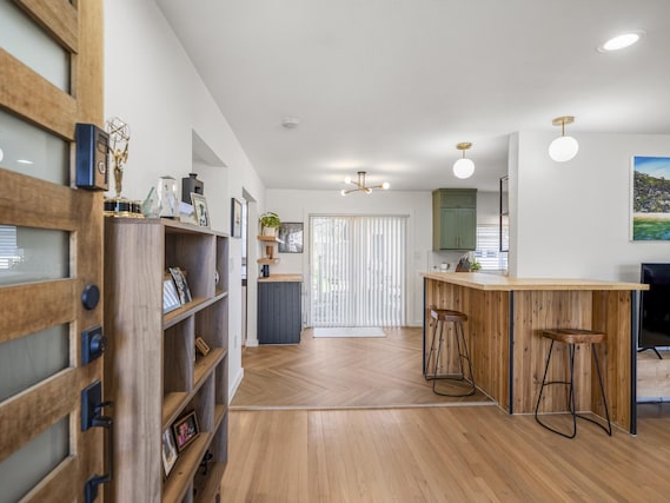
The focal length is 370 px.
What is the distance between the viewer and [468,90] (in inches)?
101

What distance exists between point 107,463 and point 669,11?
283 cm

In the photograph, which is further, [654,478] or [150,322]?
[654,478]

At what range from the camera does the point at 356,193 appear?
6456 millimetres

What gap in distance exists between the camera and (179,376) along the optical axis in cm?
134

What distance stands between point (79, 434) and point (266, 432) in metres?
1.97

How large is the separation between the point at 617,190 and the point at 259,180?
428cm

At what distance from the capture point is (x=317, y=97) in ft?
8.72

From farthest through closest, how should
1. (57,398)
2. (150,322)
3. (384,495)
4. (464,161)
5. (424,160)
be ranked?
(424,160)
(464,161)
(384,495)
(150,322)
(57,398)

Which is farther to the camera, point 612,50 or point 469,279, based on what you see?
point 469,279

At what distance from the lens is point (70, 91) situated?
855 millimetres

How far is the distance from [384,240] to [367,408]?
3930 millimetres

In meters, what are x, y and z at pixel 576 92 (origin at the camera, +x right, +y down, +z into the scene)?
(1.66, -1.10, 2.60)

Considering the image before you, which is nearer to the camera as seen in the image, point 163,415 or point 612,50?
point 163,415

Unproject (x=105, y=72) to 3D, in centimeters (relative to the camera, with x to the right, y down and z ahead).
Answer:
(-77, -60, 123)

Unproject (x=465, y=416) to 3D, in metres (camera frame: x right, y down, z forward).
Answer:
(1.02, 1.29, 2.93)

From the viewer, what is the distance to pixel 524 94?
264cm

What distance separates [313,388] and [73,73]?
10.5ft

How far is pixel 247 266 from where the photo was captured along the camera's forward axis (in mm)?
4980

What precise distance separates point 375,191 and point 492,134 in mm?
3070

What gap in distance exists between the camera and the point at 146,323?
3.33 feet

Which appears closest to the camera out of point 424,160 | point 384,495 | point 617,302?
point 384,495

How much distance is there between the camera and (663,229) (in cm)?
355
